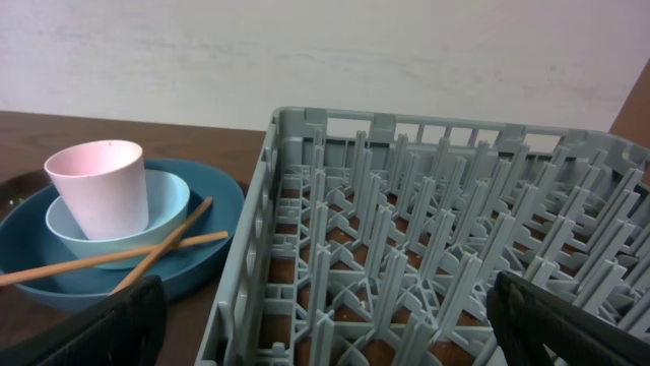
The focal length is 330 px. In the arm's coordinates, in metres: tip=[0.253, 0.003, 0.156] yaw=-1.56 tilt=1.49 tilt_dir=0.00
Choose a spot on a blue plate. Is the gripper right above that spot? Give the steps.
Blue plate: pixel (24, 220)
Spot straight below the gripper: below the picture
Error right in the picture ≈ -0.259 m
Error up in the picture ≈ 0.171 m
Picture right, in the arm's axes = (cos(yaw), sin(yaw)) = (cos(-1.56), sin(-1.56)) = (0.011, -1.000)
Picture up, in the arm's axes = (-sin(yaw), cos(yaw)) = (1.000, 0.011)
Move = error right · picture right + error up · picture up = -0.259 · (0.011, -1.000) + 0.171 · (1.000, 0.011) = (0.168, 0.261) m
New position = tip + move = (0.253, 0.003) + (0.168, 0.261) = (0.421, 0.264) m
Distance to move = √(0.168² + 0.261²) = 0.310 m
Lined up (within 0.02 m)? 0.310 ≥ 0.02, so no
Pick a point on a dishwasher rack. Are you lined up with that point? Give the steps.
Dishwasher rack: pixel (427, 203)
Spot straight below the gripper: below the picture
Error right in the picture ≈ 0.112 m
Error up in the picture ≈ 0.217 m
Picture right, in the arm's axes = (cos(yaw), sin(yaw)) = (cos(-1.56), sin(-1.56)) = (0.011, -1.000)
Picture up, in the arm's axes = (-sin(yaw), cos(yaw)) = (1.000, 0.011)
Move = error right · picture right + error up · picture up = 0.112 · (0.011, -1.000) + 0.217 · (1.000, 0.011) = (0.218, -0.110) m
New position = tip + move = (0.253, 0.003) + (0.218, -0.110) = (0.471, -0.107) m
Distance to move = √(0.218² + (-0.110)²) = 0.244 m
Lined up (within 0.02 m)? 0.244 ≥ 0.02, so no
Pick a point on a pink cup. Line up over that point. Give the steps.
Pink cup: pixel (100, 188)
Spot straight below the gripper: below the picture
Error right in the picture ≈ -0.185 m
Error up in the picture ≈ 0.174 m
Picture right, in the arm's axes = (cos(yaw), sin(yaw)) = (cos(-1.56), sin(-1.56)) = (0.011, -1.000)
Picture up, in the arm's axes = (-sin(yaw), cos(yaw)) = (1.000, 0.011)
Move = error right · picture right + error up · picture up = -0.185 · (0.011, -1.000) + 0.174 · (1.000, 0.011) = (0.172, 0.187) m
New position = tip + move = (0.253, 0.003) + (0.172, 0.187) = (0.425, 0.190) m
Distance to move = √(0.172² + 0.187²) = 0.254 m
Lined up already (within 0.02 m)? 0.254 ≥ 0.02, so no
